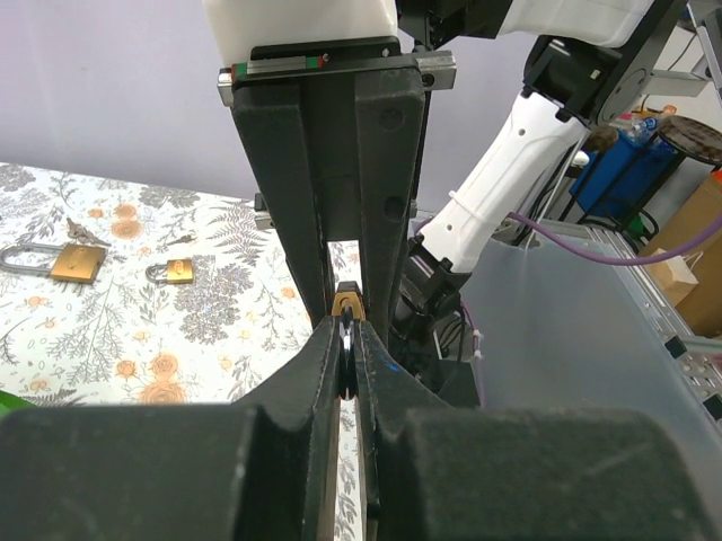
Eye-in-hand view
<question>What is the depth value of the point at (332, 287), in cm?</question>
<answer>18.0 centimeters</answer>
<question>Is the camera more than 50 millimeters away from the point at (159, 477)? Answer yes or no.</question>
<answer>no</answer>
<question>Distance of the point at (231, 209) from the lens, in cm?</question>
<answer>71.0 centimeters</answer>
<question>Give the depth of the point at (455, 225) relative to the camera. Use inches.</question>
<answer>19.1 inches</answer>
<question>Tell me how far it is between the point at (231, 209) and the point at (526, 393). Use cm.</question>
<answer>51.5 centimeters</answer>
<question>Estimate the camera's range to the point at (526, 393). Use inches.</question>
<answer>23.1 inches</answer>
